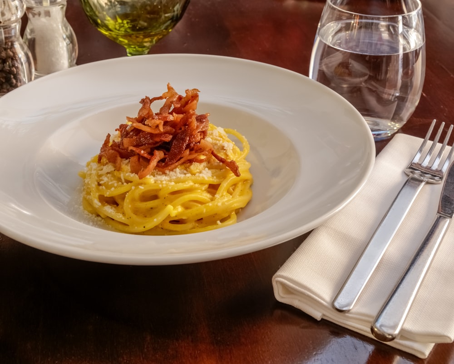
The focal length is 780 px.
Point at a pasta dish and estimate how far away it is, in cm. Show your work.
Pixel: (168, 171)
Endpoints: (83, 185), (244, 159)
Span in the image = √((244 − 83)² + (185 − 159)²) = 163 px
Physical span ≈ 11.5 cm
Distance = focal length × physical span ÷ span in the image = 780 × 11.5 ÷ 163 = 55.0 cm
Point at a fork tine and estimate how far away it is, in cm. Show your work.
Pixel: (432, 146)
Endpoints: (423, 166), (444, 122)
Span in the image = √((444 − 423)² + (166 − 122)²) = 49 px
Physical span ≈ 3.7 cm
Distance = focal length × physical span ÷ span in the image = 780 × 3.7 ÷ 49 = 58.9 cm
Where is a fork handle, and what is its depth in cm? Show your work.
Pixel: (377, 245)
Endpoints: (338, 310), (416, 177)
Span in the image = √((416 − 338)² + (310 − 177)²) = 154 px
Physical span ≈ 9.6 cm
Distance = focal length × physical span ÷ span in the image = 780 × 9.6 ÷ 154 = 48.6 cm
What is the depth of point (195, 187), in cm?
55.5
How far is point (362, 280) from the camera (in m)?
0.47
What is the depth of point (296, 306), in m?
0.47
